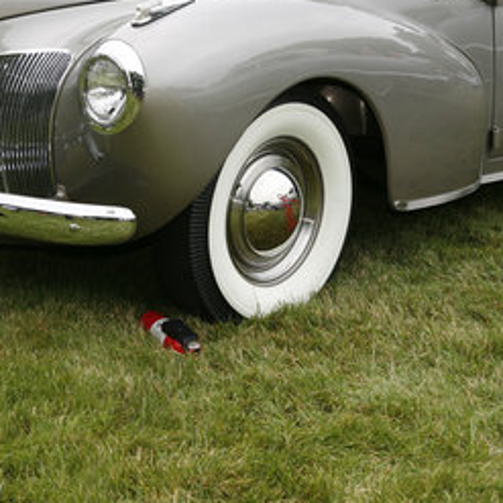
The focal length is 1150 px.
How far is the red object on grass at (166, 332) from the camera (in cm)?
327.5
